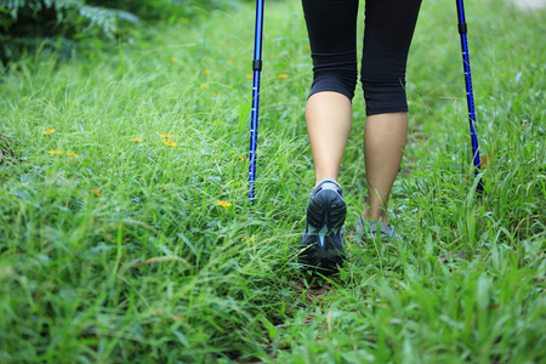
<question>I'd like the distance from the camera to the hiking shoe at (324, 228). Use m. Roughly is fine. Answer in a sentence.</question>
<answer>In camera coordinates, the hiking shoe at (324, 228) has a depth of 1.71 m.</answer>
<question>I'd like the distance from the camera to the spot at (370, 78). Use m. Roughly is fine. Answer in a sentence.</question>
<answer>In camera coordinates, the spot at (370, 78) has a depth of 1.84 m.</answer>
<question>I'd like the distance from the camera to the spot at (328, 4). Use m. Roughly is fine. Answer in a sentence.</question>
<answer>In camera coordinates, the spot at (328, 4) has a depth of 1.78 m.</answer>
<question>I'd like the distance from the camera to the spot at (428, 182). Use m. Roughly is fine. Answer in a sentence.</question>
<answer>In camera coordinates, the spot at (428, 182) has a depth of 2.03 m.</answer>
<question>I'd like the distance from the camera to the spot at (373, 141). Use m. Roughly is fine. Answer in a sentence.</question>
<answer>In camera coordinates, the spot at (373, 141) has a depth of 1.86 m.</answer>
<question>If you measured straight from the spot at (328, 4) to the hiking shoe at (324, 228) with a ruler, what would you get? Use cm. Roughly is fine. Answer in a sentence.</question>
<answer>Measured in 3D, the distance from the spot at (328, 4) to the hiking shoe at (324, 228) is 62 cm.</answer>
